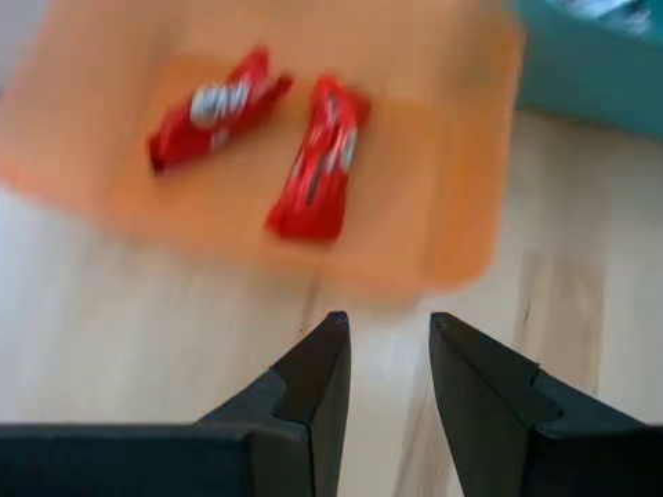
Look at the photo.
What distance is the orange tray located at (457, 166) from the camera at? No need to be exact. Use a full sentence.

Seen from the camera, the orange tray located at (457, 166) lies at a depth of 22 cm.

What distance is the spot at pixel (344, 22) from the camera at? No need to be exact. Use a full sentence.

Seen from the camera, the spot at pixel (344, 22) lies at a depth of 25 cm.

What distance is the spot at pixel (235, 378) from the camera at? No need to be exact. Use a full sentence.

Seen from the camera, the spot at pixel (235, 378) lies at a depth of 20 cm.

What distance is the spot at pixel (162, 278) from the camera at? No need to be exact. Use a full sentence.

Seen from the camera, the spot at pixel (162, 278) lies at a depth of 22 cm.

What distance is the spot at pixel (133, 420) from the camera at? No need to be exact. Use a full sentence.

Seen from the camera, the spot at pixel (133, 420) lies at a depth of 20 cm.

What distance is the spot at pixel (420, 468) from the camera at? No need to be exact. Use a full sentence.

Seen from the camera, the spot at pixel (420, 468) lies at a depth of 19 cm.

